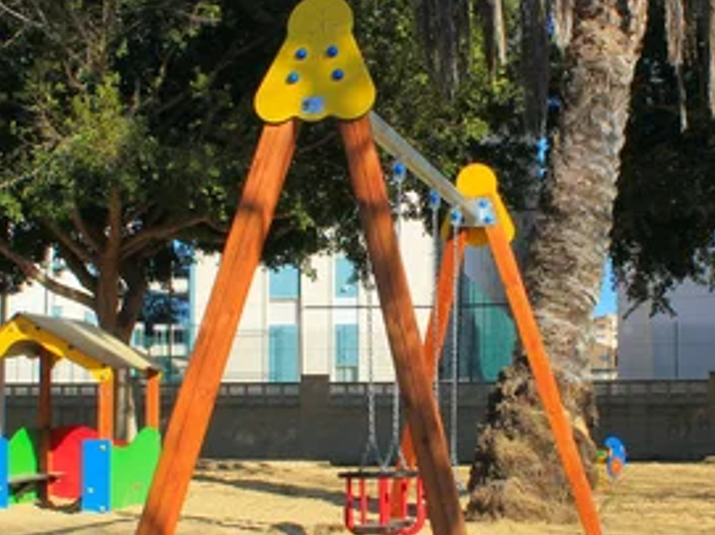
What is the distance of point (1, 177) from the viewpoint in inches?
752

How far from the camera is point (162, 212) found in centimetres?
2239

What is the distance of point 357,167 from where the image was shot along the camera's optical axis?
6.73m

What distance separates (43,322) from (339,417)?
1411 cm

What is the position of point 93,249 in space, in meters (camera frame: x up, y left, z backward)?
(0.28, 4.09, -22.26)

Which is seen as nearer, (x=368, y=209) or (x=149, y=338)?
(x=368, y=209)

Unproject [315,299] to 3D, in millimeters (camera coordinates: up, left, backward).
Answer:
(-1021, 1344, -45518)

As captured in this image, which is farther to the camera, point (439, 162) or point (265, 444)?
point (265, 444)

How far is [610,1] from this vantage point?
13.2 meters

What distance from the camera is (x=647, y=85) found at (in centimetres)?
2319

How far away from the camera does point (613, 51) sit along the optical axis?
1312 centimetres

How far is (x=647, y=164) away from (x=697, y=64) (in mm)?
2531

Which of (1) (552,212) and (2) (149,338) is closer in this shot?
(1) (552,212)

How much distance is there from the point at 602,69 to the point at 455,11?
1622 mm

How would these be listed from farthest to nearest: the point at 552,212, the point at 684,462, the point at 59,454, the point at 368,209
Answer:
the point at 684,462 → the point at 59,454 → the point at 552,212 → the point at 368,209

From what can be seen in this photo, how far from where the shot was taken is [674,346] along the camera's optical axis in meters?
47.8

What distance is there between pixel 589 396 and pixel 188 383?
6884 mm

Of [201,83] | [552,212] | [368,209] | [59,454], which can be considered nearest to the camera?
[368,209]

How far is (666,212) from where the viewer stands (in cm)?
2383

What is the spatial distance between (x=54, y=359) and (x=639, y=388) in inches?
580

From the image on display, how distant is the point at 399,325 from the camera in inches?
265

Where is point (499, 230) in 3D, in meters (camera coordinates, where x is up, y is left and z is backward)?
(0.28, -1.07, -10.62)

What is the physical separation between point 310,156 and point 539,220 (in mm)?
7577
